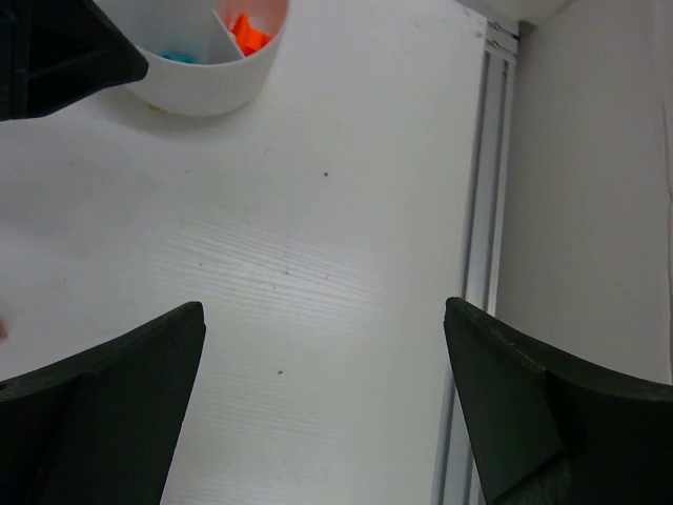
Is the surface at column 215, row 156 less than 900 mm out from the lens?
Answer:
Yes
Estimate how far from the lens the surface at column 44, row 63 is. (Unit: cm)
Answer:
18 cm
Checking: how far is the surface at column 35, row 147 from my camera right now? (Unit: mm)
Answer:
325 mm
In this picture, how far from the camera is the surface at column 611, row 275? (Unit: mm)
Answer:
369 mm
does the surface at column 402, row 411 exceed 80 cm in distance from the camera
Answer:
No
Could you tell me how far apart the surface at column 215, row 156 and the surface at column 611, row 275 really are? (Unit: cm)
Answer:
37 cm
